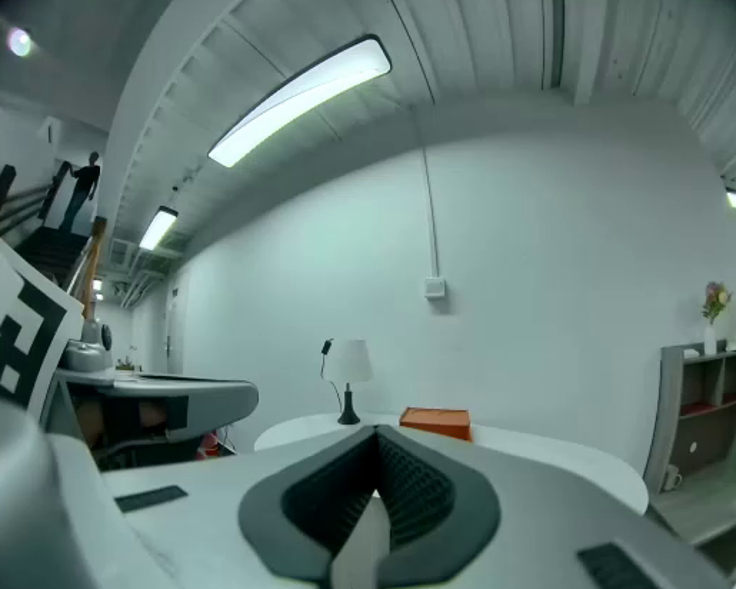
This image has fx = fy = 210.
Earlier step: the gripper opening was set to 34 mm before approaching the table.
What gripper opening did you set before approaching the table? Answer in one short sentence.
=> I set the gripper opening to 34 mm.
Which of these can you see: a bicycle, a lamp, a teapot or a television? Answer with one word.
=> Lamp
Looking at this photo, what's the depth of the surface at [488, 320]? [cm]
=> 81.5
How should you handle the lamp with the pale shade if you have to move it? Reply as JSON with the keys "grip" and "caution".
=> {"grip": "hold it gently by the dark base or stem, not the shade", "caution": "keep it upright and watch for the cord so it doesn't snag"}
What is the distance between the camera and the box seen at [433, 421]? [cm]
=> 65.6
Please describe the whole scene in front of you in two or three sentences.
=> I'm looking into a pale-walled indoor room with long bright ceiling lights, and my dark gripper is at the bottom of the view. Ahead is a white rounded table with a lamp and an orange-brown box on it, and to the right is a grey shelf unit with flowers in a white vase on top. On the left there is a grey desk-like surface, a black and white patterned marker, and a person in dark clothes standing higher up near some stairs.
